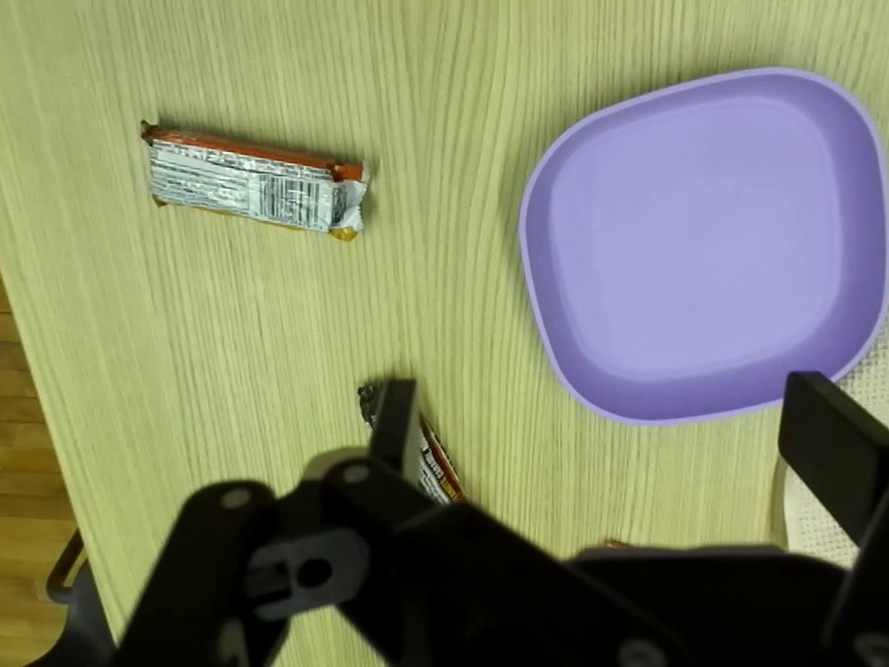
Q1. How much jaw opening does the silver-and-red bar at (245,183) require? In centimeters, please. Tell me briefly.
A1. My estimate is 3.9cm.

Q2. Need depth of the shallow purple plate from the camera. In centimeters, please. Tell me briefly.
A2. Around 38.0cm.

Q3. distance from the silver-and-red bar at (245,183) to the dark-wrapped bar at (443,469)? In centimeters, please. Tell me briefly.
A3. approx 21.2cm

Q4. What's the camera's distance to the silver-and-red bar at (245,183)? In centimeters, please. Tell me briefly.
A4. 35.7cm.

